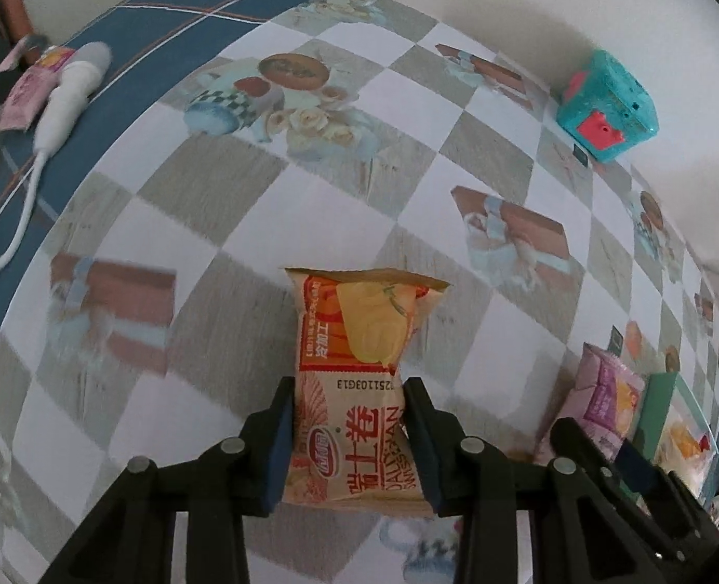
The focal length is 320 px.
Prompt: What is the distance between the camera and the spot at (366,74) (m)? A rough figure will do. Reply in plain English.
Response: It's roughly 0.19 metres from the lens.

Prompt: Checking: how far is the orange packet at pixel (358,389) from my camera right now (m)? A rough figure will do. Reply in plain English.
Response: That's 0.10 metres.

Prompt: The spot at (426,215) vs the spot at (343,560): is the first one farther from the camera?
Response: Yes

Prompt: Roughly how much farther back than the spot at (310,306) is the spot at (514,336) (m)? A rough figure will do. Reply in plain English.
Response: 0.05 metres, approximately.

